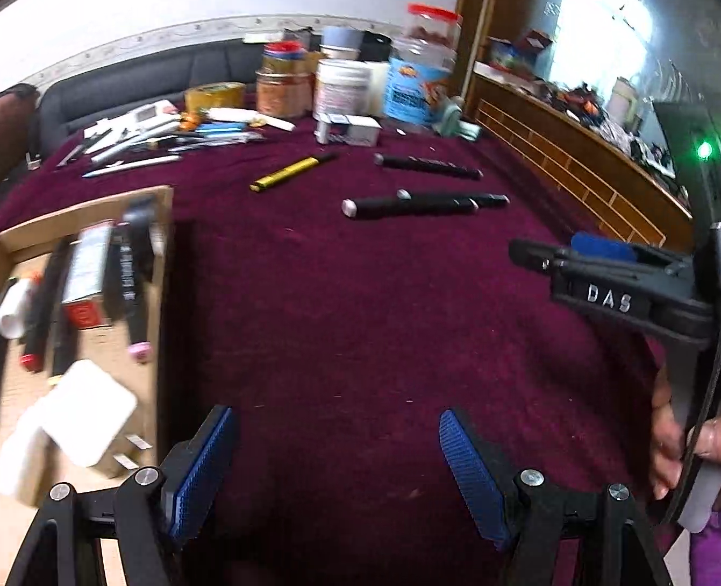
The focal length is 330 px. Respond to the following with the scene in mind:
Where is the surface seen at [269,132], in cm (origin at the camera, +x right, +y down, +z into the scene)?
(-12.8, -23.6, 42.7)

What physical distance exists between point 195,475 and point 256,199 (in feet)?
0.898

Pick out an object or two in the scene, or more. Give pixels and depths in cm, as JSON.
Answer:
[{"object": "small box", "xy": [89, 277], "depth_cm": 16.2}, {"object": "cardboard tray", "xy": [159, 337], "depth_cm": 14.6}]

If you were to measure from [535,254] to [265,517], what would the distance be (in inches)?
7.57

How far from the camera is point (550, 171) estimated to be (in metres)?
0.946

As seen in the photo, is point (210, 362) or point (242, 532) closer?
point (242, 532)

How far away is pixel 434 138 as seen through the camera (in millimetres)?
495

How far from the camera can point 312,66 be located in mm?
434

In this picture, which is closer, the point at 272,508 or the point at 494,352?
the point at 272,508

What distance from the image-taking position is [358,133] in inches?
16.07

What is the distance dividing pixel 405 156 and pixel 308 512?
422 millimetres

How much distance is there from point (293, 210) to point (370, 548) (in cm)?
26.6

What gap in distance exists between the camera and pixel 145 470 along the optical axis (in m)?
0.064

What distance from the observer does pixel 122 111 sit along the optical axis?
3.268 feet

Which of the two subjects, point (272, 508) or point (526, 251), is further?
point (526, 251)

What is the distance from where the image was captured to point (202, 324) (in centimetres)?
19.0

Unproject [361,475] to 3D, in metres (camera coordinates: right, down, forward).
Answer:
(0.002, 0.089, 0.144)

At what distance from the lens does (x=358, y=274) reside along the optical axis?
9.57 inches
